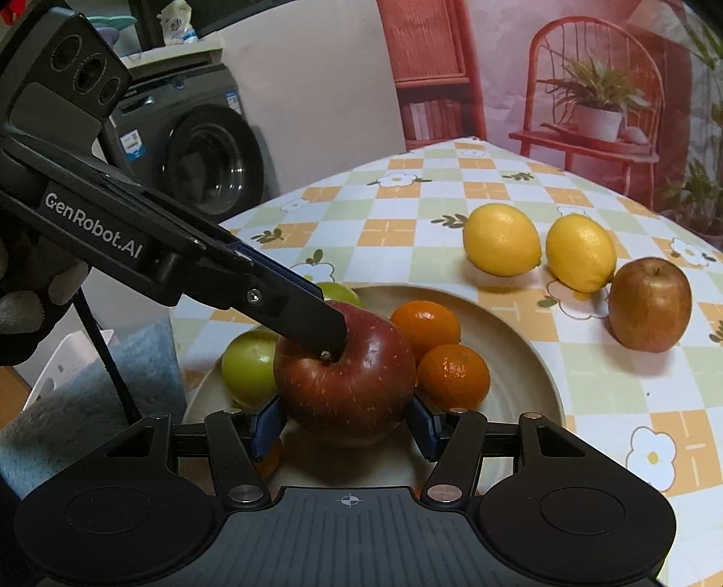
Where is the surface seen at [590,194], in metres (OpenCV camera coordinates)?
(0.316, -0.157, 0.330)

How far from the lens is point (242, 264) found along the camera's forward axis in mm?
102

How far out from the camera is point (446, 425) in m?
0.099

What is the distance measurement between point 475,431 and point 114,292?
38.80 inches

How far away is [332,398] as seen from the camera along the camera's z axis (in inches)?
4.49

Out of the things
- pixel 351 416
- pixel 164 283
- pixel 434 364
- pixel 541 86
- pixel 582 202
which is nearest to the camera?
pixel 164 283

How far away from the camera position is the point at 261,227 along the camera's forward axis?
0.399 metres

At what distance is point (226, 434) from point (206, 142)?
1237 millimetres

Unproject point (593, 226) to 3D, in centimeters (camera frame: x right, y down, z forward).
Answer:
(17.8, -6.5, 19.0)

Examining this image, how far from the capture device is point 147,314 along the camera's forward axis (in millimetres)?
891

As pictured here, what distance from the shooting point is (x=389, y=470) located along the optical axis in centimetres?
15.2

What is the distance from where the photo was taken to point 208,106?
882 millimetres

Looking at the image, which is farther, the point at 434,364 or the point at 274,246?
the point at 274,246

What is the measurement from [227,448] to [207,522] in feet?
0.098

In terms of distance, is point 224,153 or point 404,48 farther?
point 224,153

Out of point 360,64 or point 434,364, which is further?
point 360,64

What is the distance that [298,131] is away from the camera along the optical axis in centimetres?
114.0

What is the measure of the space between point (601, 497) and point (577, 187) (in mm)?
450

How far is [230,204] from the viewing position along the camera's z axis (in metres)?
1.101

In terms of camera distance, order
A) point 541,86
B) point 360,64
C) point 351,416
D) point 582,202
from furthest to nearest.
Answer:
point 360,64, point 541,86, point 582,202, point 351,416

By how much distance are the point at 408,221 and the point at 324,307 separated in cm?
24.9

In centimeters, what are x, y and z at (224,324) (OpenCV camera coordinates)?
(-10.2, 0.7, 27.1)

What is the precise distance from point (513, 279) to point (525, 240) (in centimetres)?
3.8
